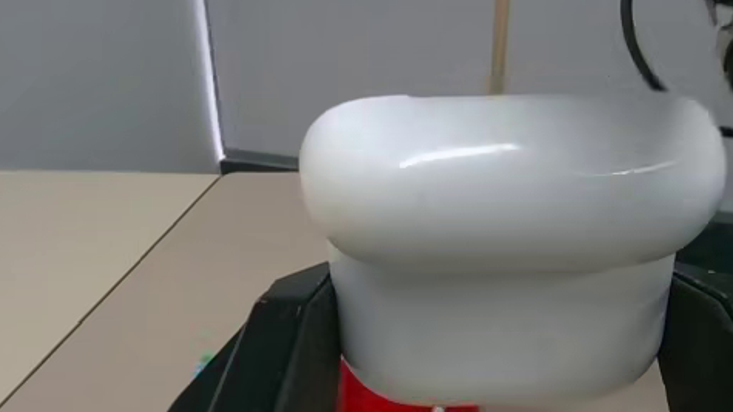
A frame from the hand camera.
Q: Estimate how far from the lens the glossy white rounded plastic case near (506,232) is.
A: 72 millimeters.
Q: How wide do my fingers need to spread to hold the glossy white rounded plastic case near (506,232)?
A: I'd put it at 47 millimeters.
